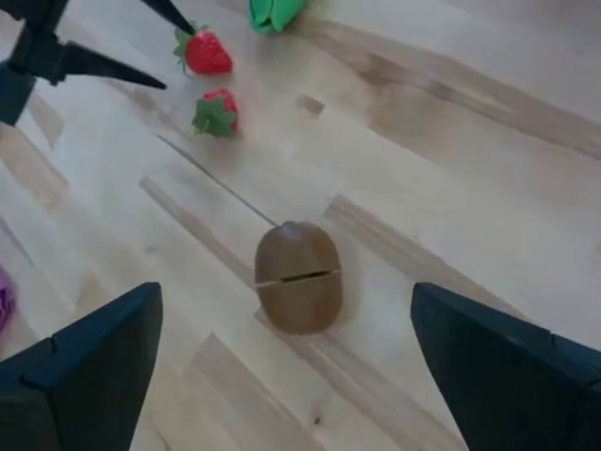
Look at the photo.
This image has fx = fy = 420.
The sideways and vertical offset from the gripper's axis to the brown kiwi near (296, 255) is 1.0 centimetres to the right and 3.9 centimetres down.
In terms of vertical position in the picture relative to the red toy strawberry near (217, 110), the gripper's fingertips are further down.
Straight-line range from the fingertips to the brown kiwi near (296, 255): 12.1 centimetres.
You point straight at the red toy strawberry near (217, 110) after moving 4.1 centimetres to the left and 3.0 centimetres up.
